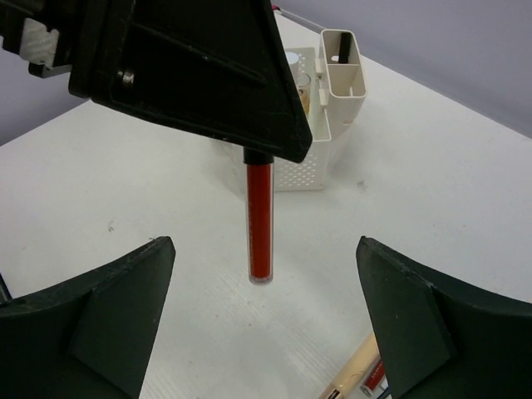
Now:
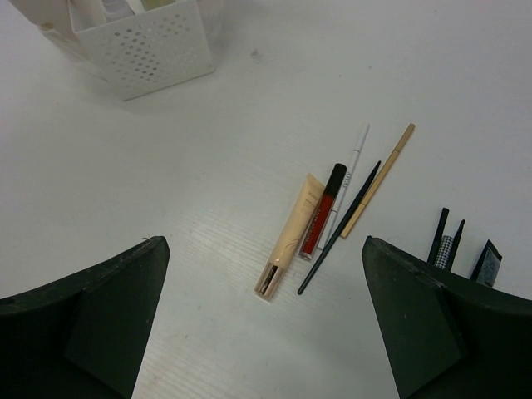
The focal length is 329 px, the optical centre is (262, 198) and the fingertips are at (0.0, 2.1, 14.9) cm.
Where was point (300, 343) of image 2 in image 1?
out of view
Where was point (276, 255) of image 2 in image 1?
[340, 380]
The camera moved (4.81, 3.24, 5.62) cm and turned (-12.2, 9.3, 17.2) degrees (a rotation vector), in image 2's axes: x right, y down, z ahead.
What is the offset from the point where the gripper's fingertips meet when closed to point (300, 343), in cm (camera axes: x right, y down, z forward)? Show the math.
Match in image 1: out of view, so can't triangulate
Depth ≈ 28.5 cm
Right of the camera = (x − centre x) × depth ÷ focal length = (300 − 262) × 28.5 ÷ 329 = 3.3 cm
Down from the camera = (y − centre y) × depth ÷ focal length = (343 − 198) × 28.5 ÷ 329 = 12.6 cm
From the fingertips = (right, down, depth) − fingertips = (3.3, 12.6, 28.5) − (0.0, 2.1, 14.9) = (3.3, 10.5, 13.6) cm
Between the fingers? no
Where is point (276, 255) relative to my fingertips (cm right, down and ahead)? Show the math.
Match in image 1: (340, 380)
Lens distortion: small
Corrected for the turn = (340, 380) rotated by (12.2, -9.3, -17.2) degrees = (317, 274)
Parallax in x = 317 − 276 = 41 px
Pixels from centre = 317 − 262 = 55 px
Depth = (focal length × move right − pixels from centre × move ahead) ÷ parallax = (329 × 4.81 − 55 × 5.62) ÷ 41 = (1582.49 − 309.1) ÷ 41 = 1273.39 ÷ 41 = 31.1 cm
Right of the camera = (x − centre x) × depth ÷ focal length = (276 − 262) × 31.1 ÷ 329 = 1.3 cm
Down from the camera = (y − centre y) × depth ÷ focal length = (255 − 198) × 31.1 ÷ 329 = 5.4 cm
From the fingertips = (right, down, depth) − fingertips = (1.3, 5.4, 31.1) − (0.0, 2.1, 14.9) = (1.3, 3.3, 16.2) cm
Between the fingers? no
